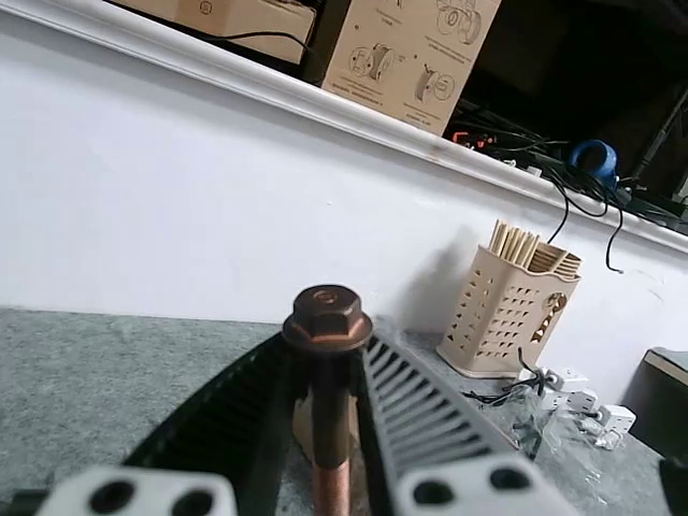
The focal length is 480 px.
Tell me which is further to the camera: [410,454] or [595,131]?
[595,131]

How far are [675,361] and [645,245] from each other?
1.832 feet

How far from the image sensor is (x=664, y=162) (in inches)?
50.92

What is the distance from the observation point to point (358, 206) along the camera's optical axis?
59.6 centimetres

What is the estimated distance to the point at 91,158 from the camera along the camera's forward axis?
42.1 centimetres

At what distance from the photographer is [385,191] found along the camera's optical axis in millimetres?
610

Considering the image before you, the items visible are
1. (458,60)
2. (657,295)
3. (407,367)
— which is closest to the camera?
(407,367)

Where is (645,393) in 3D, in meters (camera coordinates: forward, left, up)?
(1.455, -0.903, -0.408)

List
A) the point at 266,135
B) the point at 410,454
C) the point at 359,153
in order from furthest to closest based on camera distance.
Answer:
the point at 359,153 → the point at 266,135 → the point at 410,454

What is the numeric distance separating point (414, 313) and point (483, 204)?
0.190 metres

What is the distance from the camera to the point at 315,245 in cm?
58.0

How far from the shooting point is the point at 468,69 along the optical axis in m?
0.656

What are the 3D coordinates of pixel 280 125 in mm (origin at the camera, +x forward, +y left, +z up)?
(505, 67, 138)

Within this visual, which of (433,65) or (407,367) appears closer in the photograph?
(407,367)

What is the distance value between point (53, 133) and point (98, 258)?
0.379 ft

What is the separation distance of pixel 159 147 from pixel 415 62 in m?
0.337

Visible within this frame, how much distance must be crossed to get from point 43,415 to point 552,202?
29.18 inches

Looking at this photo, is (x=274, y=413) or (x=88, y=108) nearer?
(x=274, y=413)

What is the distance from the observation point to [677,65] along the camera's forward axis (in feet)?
4.114

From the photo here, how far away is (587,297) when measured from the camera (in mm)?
1023

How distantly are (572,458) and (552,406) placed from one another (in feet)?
0.333

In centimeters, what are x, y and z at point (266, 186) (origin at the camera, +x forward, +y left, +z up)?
(51.9, 8.4, 7.7)

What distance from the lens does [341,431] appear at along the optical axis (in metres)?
0.121
